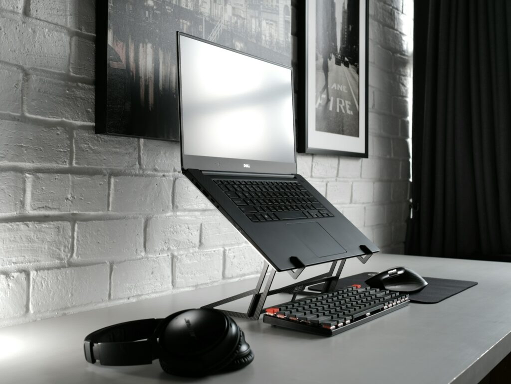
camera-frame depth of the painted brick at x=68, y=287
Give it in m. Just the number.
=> 1.25
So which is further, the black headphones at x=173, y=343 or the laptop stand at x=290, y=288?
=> laptop stand
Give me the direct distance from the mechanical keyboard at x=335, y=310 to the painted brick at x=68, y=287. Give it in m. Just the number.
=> 0.43
